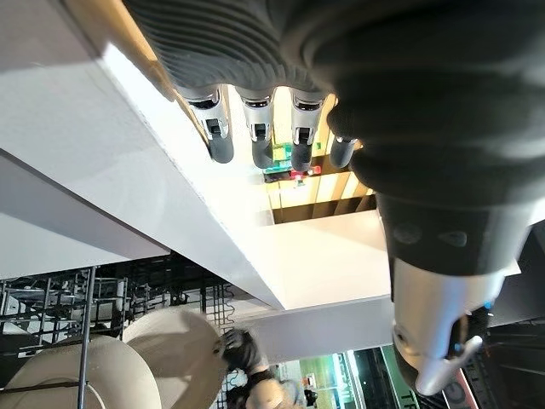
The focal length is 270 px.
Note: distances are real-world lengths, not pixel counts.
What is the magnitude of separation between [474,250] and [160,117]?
0.10m

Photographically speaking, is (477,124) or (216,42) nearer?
(477,124)

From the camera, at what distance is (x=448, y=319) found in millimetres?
80

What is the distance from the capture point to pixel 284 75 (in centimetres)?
8.6

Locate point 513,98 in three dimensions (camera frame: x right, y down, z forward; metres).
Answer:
(0.039, -0.020, 0.045)

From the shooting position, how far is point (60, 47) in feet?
0.19

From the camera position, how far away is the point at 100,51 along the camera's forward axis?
63mm

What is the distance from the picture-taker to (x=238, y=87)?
95mm

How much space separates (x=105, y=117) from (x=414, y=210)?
0.09 meters

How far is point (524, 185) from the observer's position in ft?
0.17

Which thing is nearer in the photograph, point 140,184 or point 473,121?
point 473,121

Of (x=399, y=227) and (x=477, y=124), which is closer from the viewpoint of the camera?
(x=477, y=124)

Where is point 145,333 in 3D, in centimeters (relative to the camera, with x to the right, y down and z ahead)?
(-23.8, 20.5, 48.3)

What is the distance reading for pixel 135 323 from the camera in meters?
0.48

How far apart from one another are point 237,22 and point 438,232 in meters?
0.07

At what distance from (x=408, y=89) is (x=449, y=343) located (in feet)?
0.27

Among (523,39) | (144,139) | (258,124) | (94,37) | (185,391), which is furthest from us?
(185,391)

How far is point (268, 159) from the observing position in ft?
0.57

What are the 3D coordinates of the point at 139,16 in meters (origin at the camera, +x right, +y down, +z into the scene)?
(-0.033, -0.048, 0.063)

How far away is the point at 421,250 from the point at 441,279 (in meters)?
0.01

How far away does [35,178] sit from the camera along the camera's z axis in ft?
0.42

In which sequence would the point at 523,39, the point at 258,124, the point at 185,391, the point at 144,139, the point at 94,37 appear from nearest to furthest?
the point at 523,39, the point at 94,37, the point at 144,139, the point at 258,124, the point at 185,391

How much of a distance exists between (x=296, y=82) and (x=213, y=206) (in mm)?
82
